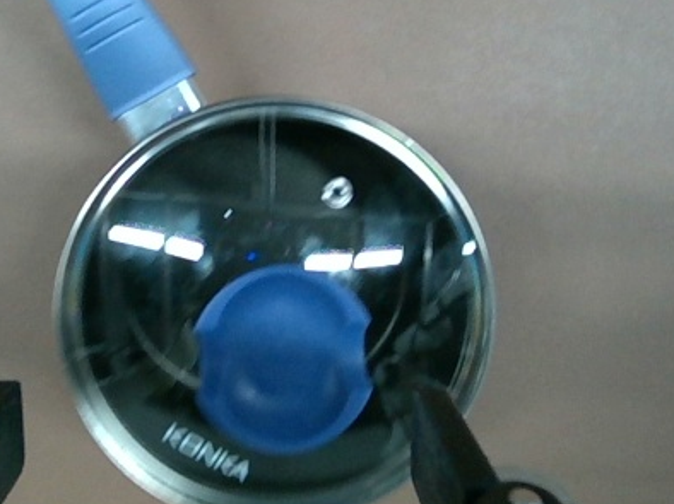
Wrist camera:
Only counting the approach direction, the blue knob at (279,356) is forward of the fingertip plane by 5 cm.
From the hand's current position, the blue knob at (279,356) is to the right.
